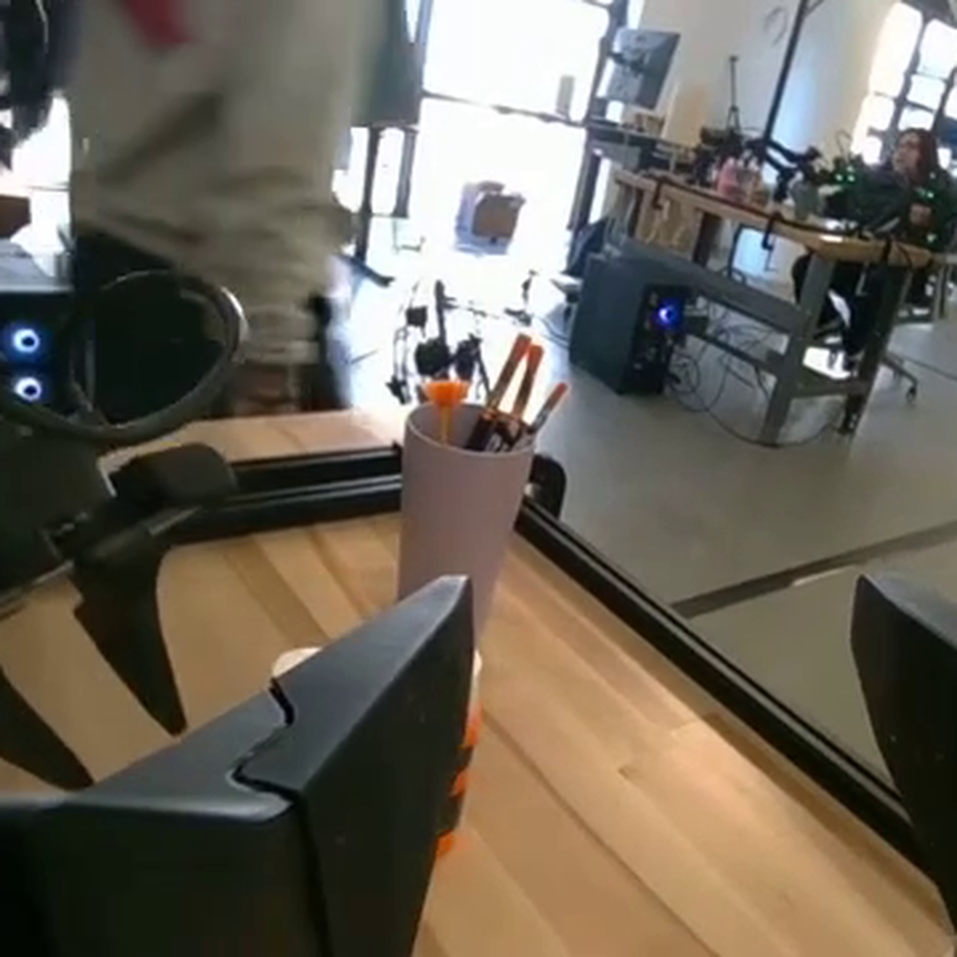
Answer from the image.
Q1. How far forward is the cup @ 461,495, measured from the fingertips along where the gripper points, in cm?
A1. 35.3 centimeters.

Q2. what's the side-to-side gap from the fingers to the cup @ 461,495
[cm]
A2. About 9.0 centimeters left.

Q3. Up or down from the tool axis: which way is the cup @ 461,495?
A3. Move the gripper down.

